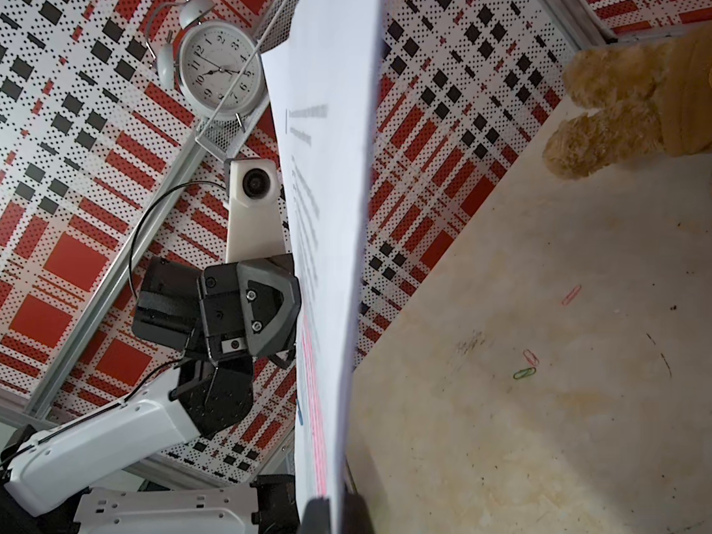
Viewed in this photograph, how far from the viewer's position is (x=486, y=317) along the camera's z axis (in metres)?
0.61

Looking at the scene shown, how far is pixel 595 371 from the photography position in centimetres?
45.2

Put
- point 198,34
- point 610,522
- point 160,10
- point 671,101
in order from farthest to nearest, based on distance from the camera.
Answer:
point 160,10, point 198,34, point 671,101, point 610,522

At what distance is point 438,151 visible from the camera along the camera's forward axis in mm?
764

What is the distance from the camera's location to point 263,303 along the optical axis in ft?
1.02

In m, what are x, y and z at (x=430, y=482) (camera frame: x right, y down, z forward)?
(0.091, 0.248, 0.535)

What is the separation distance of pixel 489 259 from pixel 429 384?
0.20m

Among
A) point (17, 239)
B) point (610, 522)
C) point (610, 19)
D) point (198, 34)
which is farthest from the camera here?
point (610, 19)

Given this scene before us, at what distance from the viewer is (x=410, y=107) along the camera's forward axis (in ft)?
2.39

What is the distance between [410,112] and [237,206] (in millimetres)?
490

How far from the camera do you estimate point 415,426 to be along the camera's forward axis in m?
0.60

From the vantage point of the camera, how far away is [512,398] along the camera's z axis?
509mm

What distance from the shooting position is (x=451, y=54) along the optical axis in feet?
2.35

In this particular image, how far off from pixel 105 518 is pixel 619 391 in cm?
53.0

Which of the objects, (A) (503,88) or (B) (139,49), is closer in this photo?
(B) (139,49)

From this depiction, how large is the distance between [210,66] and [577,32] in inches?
23.20

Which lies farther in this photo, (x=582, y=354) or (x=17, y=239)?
(x=17, y=239)

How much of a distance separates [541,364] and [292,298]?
13.33 inches

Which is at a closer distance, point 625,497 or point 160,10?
point 625,497

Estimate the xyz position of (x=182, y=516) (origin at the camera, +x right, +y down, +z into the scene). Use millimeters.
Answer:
(-190, 254, 458)

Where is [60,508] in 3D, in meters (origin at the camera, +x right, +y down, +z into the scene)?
(-0.302, 0.230, 0.421)

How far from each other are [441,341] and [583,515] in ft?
0.96

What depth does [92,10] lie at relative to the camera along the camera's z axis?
56.8 centimetres
